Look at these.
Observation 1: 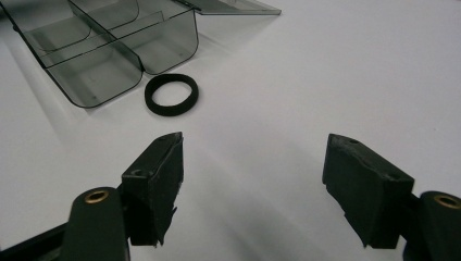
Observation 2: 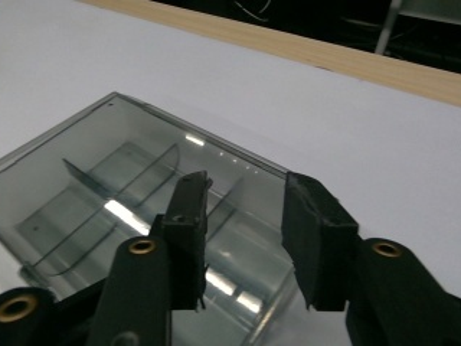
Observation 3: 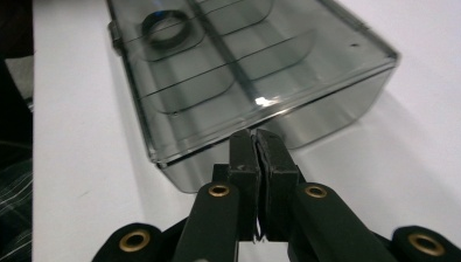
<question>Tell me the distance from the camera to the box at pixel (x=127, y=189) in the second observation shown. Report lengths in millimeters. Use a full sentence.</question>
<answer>The distance from the camera to the box at pixel (x=127, y=189) in the second observation shown is 237 mm.</answer>
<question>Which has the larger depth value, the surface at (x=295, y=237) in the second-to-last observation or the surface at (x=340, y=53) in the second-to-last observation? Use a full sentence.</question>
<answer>Of the two, the surface at (x=295, y=237) in the second-to-last observation and the surface at (x=340, y=53) in the second-to-last observation, the farther is the surface at (x=340, y=53) in the second-to-last observation.</answer>
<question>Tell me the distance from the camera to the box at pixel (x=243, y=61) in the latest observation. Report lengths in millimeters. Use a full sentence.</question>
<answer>The range from the camera to the box at pixel (x=243, y=61) in the latest observation is 197 mm.</answer>
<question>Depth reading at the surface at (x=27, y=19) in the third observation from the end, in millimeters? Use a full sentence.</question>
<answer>By my estimate, the surface at (x=27, y=19) in the third observation from the end is 266 mm from the camera.</answer>
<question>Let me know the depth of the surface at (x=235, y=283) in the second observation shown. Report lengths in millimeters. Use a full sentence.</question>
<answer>By my estimate, the surface at (x=235, y=283) in the second observation shown is 187 mm from the camera.</answer>
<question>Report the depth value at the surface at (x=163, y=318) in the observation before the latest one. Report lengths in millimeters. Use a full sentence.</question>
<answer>Measured from the camera, the surface at (x=163, y=318) in the observation before the latest one is 51 mm away.</answer>
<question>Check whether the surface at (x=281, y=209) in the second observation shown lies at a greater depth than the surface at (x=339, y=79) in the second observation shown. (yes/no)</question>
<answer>no</answer>
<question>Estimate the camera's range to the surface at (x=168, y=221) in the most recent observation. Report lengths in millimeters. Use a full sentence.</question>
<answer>The surface at (x=168, y=221) in the most recent observation has a depth from the camera of 138 mm.</answer>
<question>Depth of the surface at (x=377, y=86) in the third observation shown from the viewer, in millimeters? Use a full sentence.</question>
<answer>The surface at (x=377, y=86) in the third observation shown is at a depth of 129 mm.</answer>
